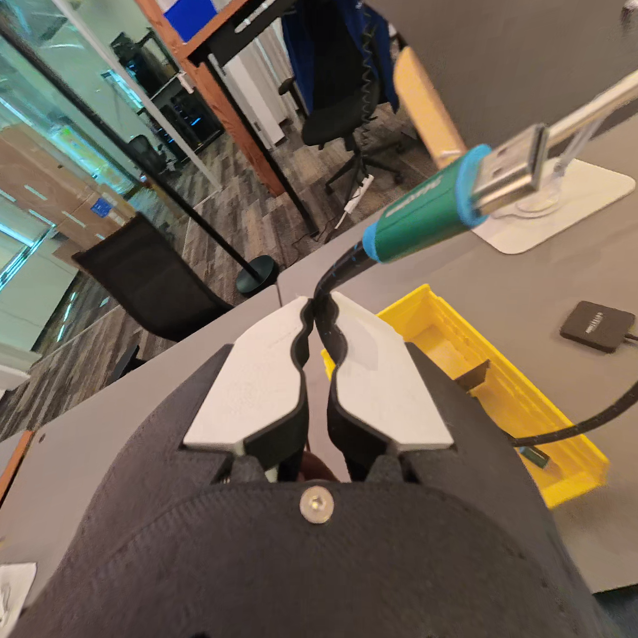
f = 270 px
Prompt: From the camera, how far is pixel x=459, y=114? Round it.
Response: 39 centimeters.

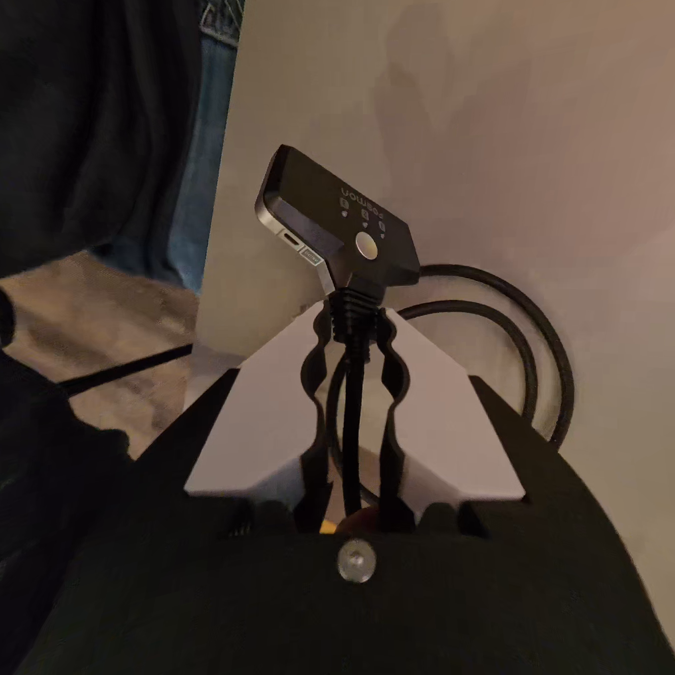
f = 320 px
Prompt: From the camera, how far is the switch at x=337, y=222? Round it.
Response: 14 centimeters.

